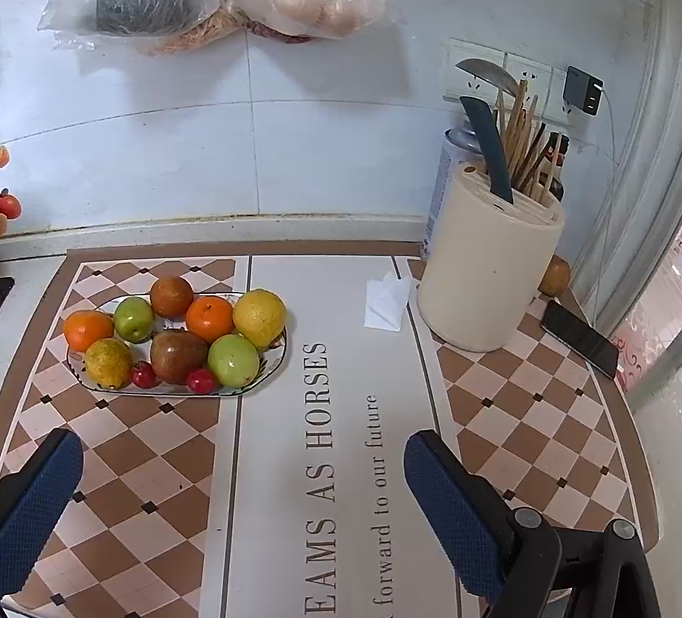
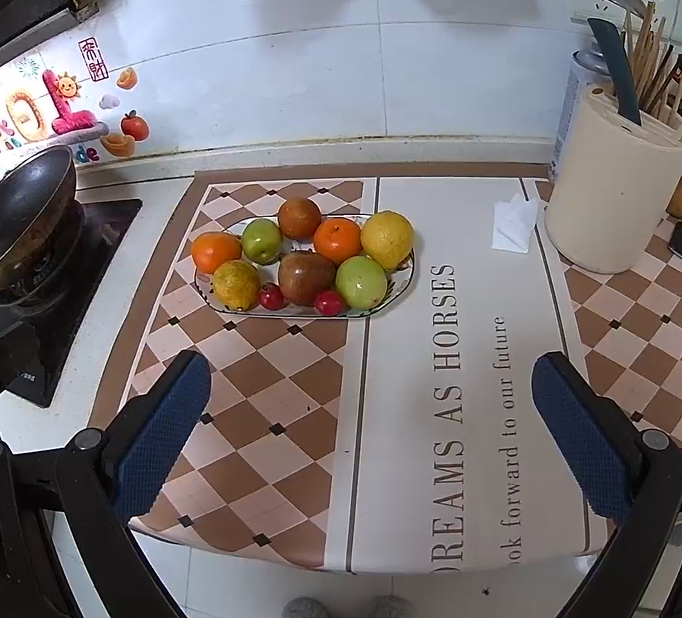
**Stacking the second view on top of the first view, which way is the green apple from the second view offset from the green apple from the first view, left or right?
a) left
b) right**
b) right

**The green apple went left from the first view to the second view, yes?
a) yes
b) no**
b) no

